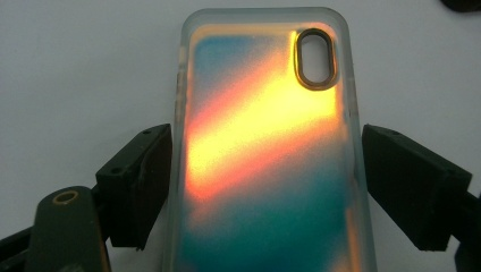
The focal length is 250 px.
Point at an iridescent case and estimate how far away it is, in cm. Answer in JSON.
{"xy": [267, 147], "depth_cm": 8.9}
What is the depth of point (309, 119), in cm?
9.1
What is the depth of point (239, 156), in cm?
8.8
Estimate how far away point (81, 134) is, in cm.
10.7
